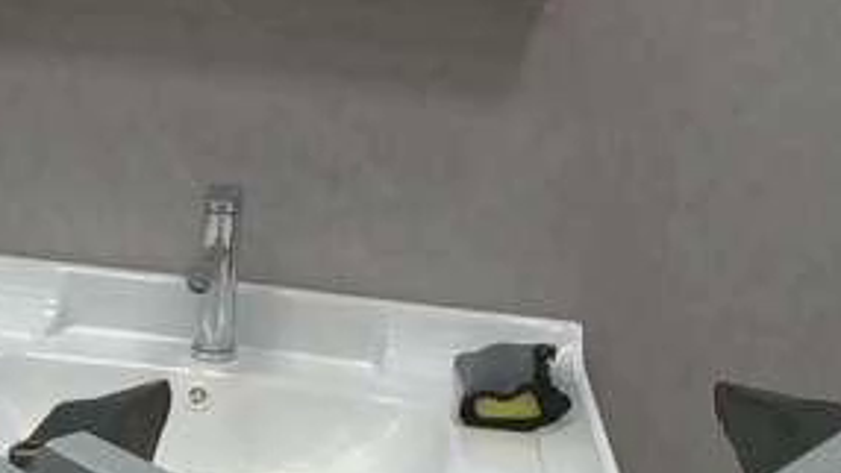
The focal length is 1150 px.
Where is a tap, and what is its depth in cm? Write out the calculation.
Location: (216, 271)
Edge pixels: (207, 360), (217, 187)
Size in the image = √((217 - 207)² + (360 - 187)²) = 173 px
Physical size ≈ 19.3 cm
Distance = focal length · physical size / size in the image = 1150 · 19.3 / 173 = 128.3 cm
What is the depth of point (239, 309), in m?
1.294
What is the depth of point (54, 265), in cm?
131.4
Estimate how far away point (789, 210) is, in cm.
127.5
